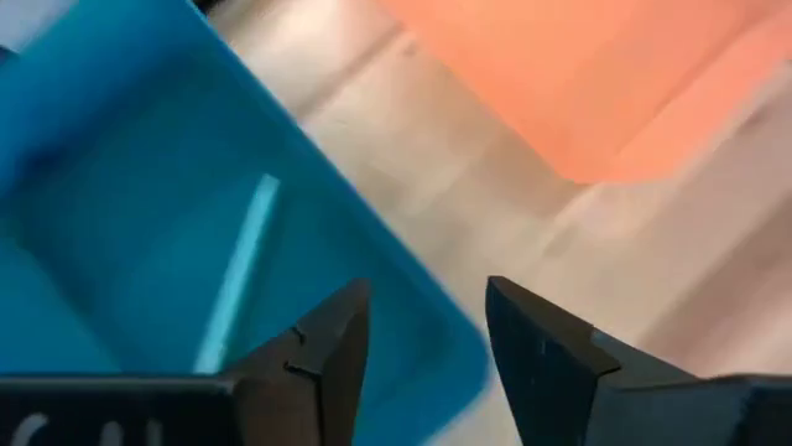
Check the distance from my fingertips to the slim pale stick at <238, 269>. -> about 15.9 cm
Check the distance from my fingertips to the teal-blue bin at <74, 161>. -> about 25.9 cm
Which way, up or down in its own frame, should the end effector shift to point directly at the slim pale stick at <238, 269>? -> down
